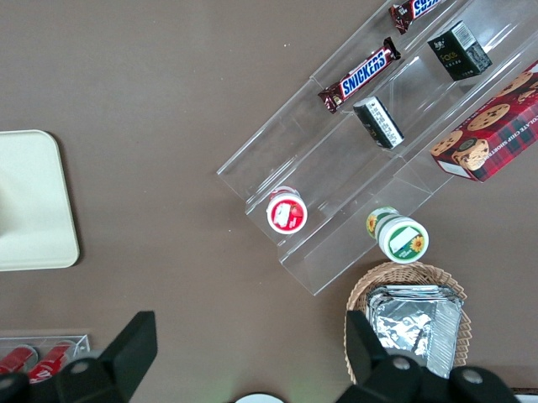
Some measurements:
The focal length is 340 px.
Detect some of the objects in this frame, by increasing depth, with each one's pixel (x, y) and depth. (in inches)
white round object: [403, 239], 14.6 in
chocolate bar: [373, 115], 15.9 in
red and white container: [287, 213], 16.1 in
chocolate bar: [334, 95], 19.0 in
silver foil package: [420, 321], 23.1 in
clear plastic tray: [341, 175], 23.8 in
wicker basket: [388, 273], 24.4 in

